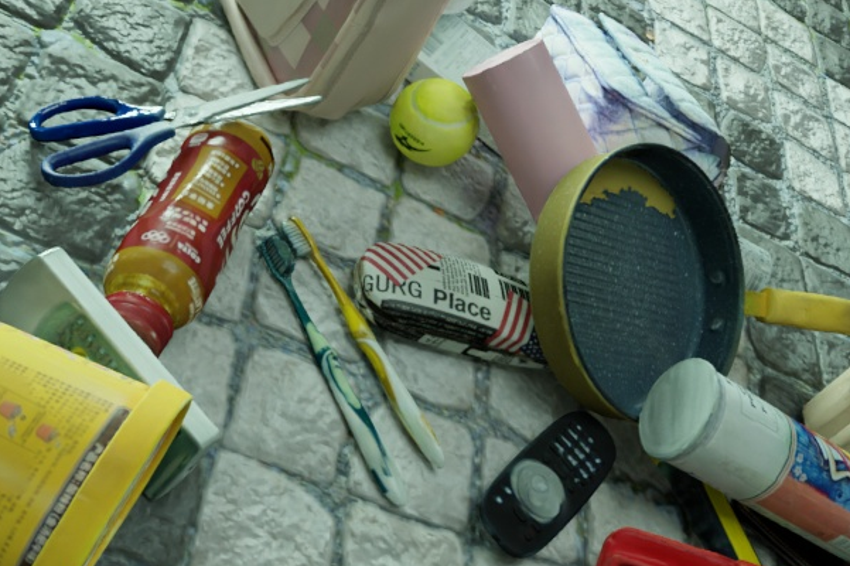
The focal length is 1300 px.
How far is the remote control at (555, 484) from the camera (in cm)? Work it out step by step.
Edges: (605, 427), (491, 542)
Physical span across the line of sight ≈ 10.2 cm
Span in pixels = √((605 − 491)² + (542 − 427)²) = 162 px
Depth = focal length × physical span ÷ span in pixels = 1300 × 10.2 ÷ 162 = 81.9 cm
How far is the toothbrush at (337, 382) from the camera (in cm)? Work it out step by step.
Edges: (268, 231), (404, 502)
Physical span across the line of sight ≈ 18.3 cm
Span in pixels = √((404 − 268)² + (502 − 231)²) = 303 px
Depth = focal length × physical span ÷ span in pixels = 1300 × 18.3 ÷ 303 = 78.5 cm
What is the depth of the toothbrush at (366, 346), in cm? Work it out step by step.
Edges: (288, 218), (441, 466)
Physical span across the line of sight ≈ 18.2 cm
Span in pixels = √((441 − 288)² + (466 − 218)²) = 291 px
Depth = focal length × physical span ÷ span in pixels = 1300 × 18.2 ÷ 291 = 81.3 cm
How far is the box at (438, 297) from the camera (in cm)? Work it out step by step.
Edges: (353, 281), (535, 326)
Physical span across the line of sight ≈ 12.6 cm
Span in pixels = √((535 − 353)² + (326 − 281)²) = 187 px
Depth = focal length × physical span ÷ span in pixels = 1300 × 12.6 ÷ 187 = 87.6 cm
